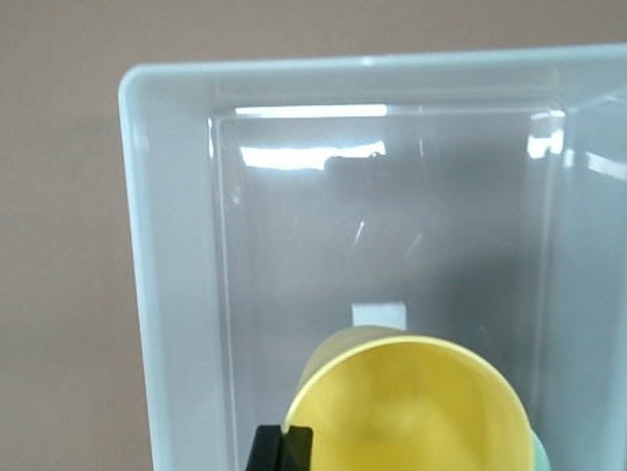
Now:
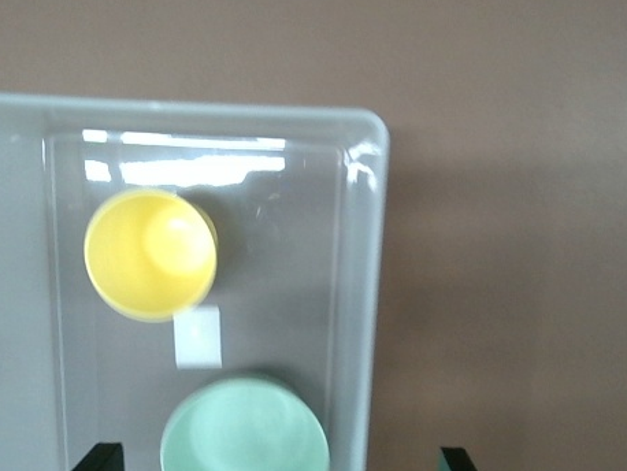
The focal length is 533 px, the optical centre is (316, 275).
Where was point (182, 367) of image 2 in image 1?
hidden
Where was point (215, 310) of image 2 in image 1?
[399, 302]
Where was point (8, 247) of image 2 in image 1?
[182, 239]
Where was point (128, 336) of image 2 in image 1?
[300, 333]
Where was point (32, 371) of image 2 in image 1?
[204, 373]
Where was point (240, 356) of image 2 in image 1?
hidden
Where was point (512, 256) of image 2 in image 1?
out of view
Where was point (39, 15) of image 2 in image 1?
out of view
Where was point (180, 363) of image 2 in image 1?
hidden
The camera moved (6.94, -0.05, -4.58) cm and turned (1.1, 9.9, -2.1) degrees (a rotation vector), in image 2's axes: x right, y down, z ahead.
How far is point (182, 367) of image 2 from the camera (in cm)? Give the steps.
Match in image 1: hidden, so can't triangulate
Depth ≈ 41.8 cm
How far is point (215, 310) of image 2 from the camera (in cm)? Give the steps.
Match in image 1: (399, 302)
Lens distortion: small
Without the rotation = (399, 302) rotated by (-1.1, -9.9, 2.1) degrees = (305, 313)
Disparity in x = 305 − 215 = 90 px
Pixels from centre = 305 − 316 = -11 px
Depth = (focal length × move right − pixels from centre × move ahead) ÷ disparity = (533 × 6.94 − (-11) × (-4.58)) ÷ 90 = (3699.02 − 50.38) ÷ 90 = 3648.64 ÷ 90 = 40.5 cm
